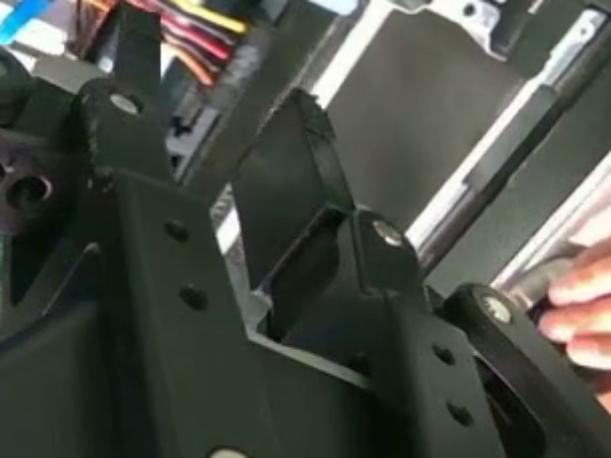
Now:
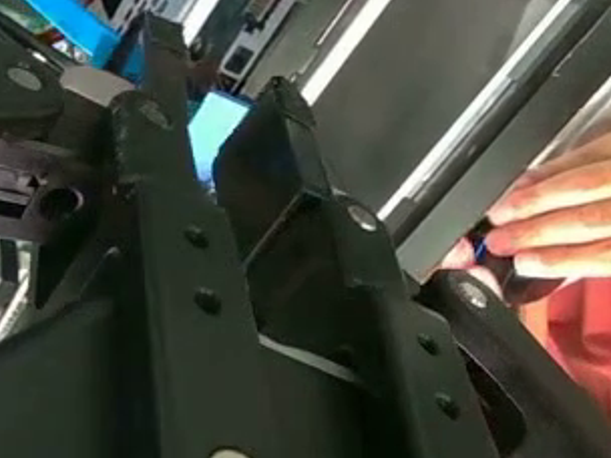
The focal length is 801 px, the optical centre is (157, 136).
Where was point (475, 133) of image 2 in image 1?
[431, 241]
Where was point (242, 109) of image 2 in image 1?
hidden
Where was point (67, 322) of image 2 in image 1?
on the gripper
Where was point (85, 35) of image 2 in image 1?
out of view
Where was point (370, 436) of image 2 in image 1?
on the gripper
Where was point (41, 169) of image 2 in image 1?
moved
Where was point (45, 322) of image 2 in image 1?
on the gripper
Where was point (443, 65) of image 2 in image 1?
[414, 161]
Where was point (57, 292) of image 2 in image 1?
on the gripper
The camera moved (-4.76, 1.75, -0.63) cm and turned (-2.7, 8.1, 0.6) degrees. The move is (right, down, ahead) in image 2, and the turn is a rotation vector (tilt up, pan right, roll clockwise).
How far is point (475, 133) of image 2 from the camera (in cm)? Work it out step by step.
In image 1: (431, 241)
Lens distortion: small
Corrected for the turn = (431, 241) rotated by (2.7, -8.1, -0.6) degrees = (309, 197)
Shift in x = 309 - 475 = -166 px
Pixels from centre = 309 - 157 = 152 px
Depth = (focal length × move right - pixels from centre × move ahead) / shift = (801 × (-4.76) - 152 × (-0.63)) / (-166) = (-3812.76 - (-95.76)) / (-166) = -3717 / (-166) = 22.4 cm
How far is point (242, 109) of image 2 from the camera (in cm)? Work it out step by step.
In image 1: hidden, so can't triangulate
Depth by eye ≈ 21.4 cm
